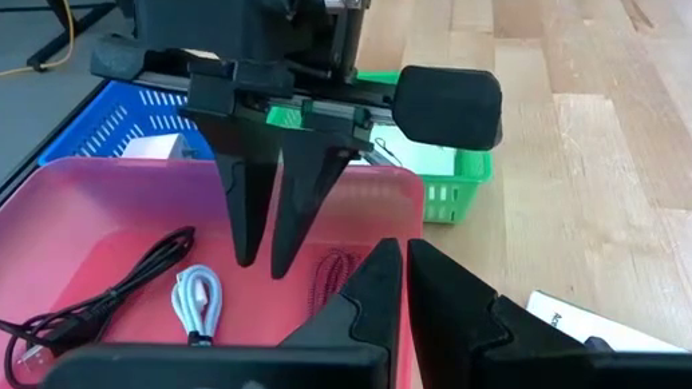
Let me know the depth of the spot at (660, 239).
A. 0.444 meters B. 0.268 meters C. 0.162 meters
B. 0.268 meters
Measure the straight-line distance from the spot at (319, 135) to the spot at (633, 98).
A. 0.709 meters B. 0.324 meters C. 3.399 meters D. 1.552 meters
B. 0.324 meters
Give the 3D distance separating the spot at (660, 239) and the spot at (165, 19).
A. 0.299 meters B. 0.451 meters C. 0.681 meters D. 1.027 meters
A. 0.299 meters
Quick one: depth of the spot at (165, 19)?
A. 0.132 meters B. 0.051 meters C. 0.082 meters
A. 0.132 meters
